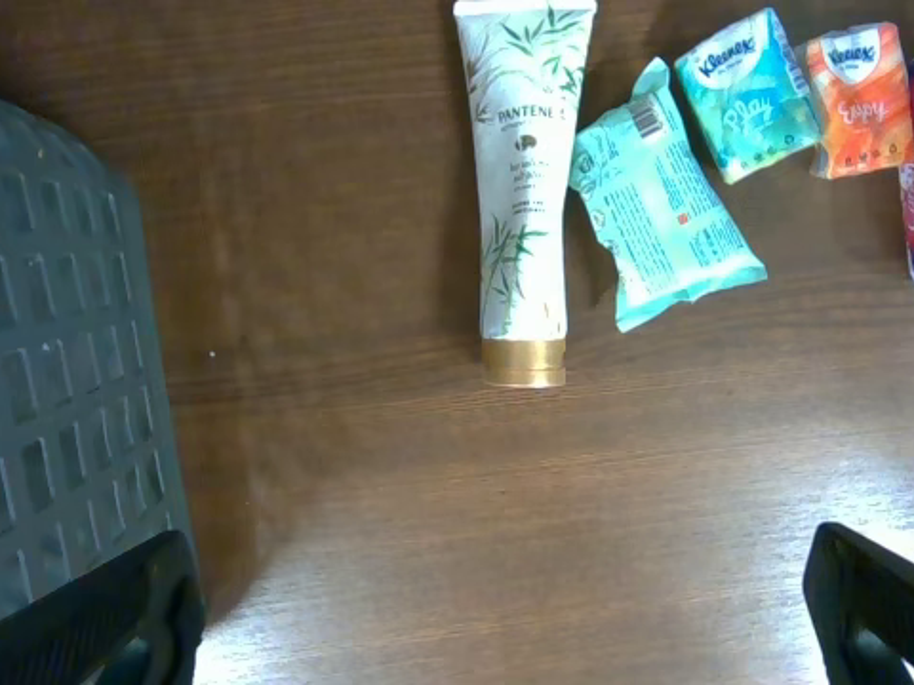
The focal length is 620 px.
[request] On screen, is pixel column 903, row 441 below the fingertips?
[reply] Nope.
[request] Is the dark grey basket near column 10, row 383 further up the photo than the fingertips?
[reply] Yep.
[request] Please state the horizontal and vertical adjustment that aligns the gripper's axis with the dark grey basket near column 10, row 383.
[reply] Left 186 millimetres and down 43 millimetres.
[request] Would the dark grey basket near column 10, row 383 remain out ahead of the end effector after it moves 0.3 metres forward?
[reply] Nope.
